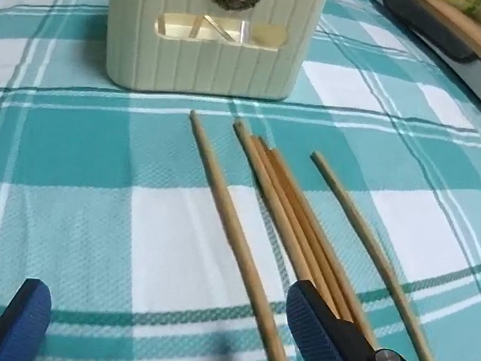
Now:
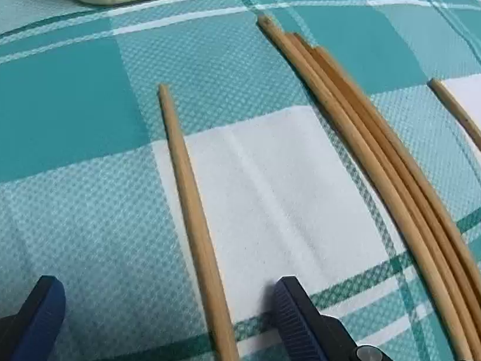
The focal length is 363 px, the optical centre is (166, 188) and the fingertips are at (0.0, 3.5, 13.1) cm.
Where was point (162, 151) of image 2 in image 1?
[137, 193]
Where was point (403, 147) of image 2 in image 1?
[321, 229]
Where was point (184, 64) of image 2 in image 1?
[171, 143]
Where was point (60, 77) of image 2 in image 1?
[84, 129]
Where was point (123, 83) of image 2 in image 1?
[125, 145]
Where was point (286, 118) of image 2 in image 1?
[232, 192]
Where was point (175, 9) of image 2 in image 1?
[177, 104]
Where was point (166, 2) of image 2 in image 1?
[173, 97]
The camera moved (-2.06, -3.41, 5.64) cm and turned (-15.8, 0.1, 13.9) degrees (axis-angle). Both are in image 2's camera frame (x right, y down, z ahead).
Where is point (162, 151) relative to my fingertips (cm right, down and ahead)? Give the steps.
In image 1: (137, 193)
Lens distortion: small
With the camera's turn undone = (137, 193) rotated by (15.8, -0.1, -13.9) degrees = (125, 99)
Shift in y = 99 − 151 = -52 px
Pixels from centre = 99 − 188 = -89 px
Depth = (focal length × move down − pixels from centre × move ahead) / shift = (363 × (-3.41) − (-89) × 5.64) / (-52) = (-1237.83 − (-501.96)) / (-52) = -735.87 / (-52) = 14.2 cm
Right of the camera = (x − centre x) × depth / focal length = (162 − 166) × 14.2 / 363 = -0.2 cm
Down from the camera = (y − centre y) × depth / focal length = (151 − 188) × 14.2 / 363 = -1.4 cm
From the fingertips = (right, down, depth) − fingertips = (-0.2, -1.4, 14.2) − (0.0, 3.5, 13.1) = (-0.2, -4.9, 1.1) cm
Between the fingers? no
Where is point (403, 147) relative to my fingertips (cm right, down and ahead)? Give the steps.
In image 1: (321, 229)
Lens distortion: too large to triangulate
Depth ≈ 13.8 cm
Right of the camera ≈ 10.8 cm
Down from the camera ≈ -1.8 cm
From the fingertips = (right, down, depth) − fingertips = (10.8, -1.8, 13.8) − (0.0, 3.5, 13.1) = (10.8, -5.3, 0.7) cm
Between the fingers? no
